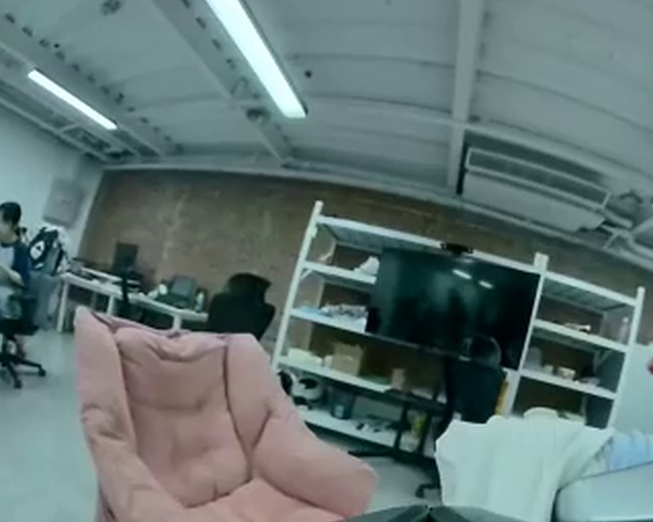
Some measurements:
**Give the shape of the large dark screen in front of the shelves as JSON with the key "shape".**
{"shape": "rectangular"}

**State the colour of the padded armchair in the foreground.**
The padded armchair is pink.

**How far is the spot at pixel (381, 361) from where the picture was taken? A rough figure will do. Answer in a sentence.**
That's 2.9 m.

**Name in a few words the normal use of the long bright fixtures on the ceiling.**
Lighting the room

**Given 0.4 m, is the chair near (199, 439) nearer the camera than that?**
no

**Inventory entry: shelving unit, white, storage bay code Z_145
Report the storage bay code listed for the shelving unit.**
The storage bay code listed for the shelving unit is Z_145.

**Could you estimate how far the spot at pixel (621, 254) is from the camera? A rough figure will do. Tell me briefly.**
About 2.3 m.

